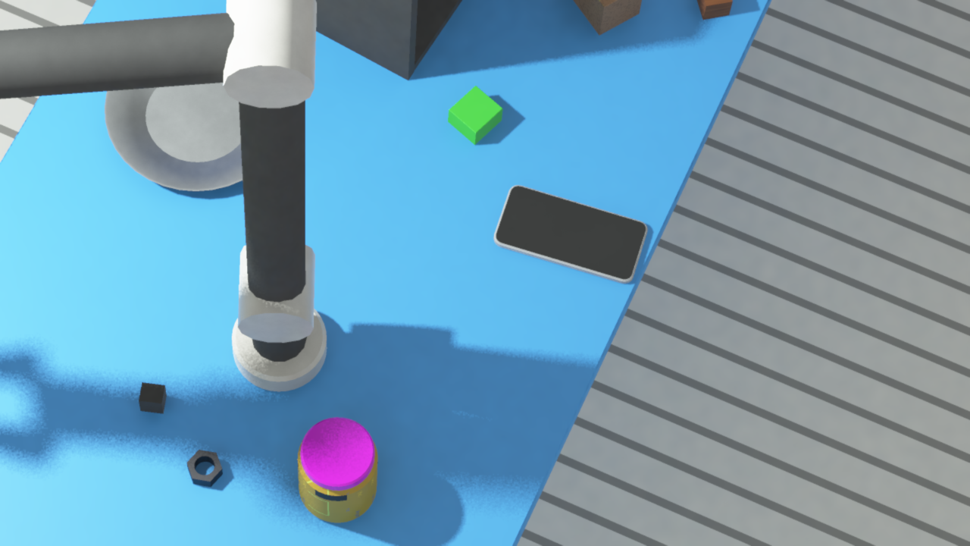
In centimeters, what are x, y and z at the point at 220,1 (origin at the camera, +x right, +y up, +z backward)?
(-29.6, 30.3, -302.9)

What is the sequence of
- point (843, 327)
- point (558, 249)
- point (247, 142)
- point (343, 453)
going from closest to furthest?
point (247, 142) → point (343, 453) → point (558, 249) → point (843, 327)

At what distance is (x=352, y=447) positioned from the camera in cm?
270.3

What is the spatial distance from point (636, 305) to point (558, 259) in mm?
871

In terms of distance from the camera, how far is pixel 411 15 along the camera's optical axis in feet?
9.419

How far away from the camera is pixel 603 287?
2.906m

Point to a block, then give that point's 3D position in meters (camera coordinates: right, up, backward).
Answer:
(475,114), at (-0.010, 0.172, -2.952)

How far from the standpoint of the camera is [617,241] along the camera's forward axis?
2.920 m

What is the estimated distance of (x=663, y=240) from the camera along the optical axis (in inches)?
150.04

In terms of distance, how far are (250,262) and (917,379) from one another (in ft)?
4.585

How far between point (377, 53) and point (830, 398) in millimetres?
1034

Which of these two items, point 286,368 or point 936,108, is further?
point 936,108

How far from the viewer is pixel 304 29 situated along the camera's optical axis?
88.37 inches

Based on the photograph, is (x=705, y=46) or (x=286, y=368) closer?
(x=286, y=368)

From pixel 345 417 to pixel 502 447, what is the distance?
0.167 meters

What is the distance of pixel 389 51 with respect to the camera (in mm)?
2964

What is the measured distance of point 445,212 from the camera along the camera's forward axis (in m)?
2.934

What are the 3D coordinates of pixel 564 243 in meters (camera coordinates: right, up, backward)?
(0.086, 0.031, -2.916)
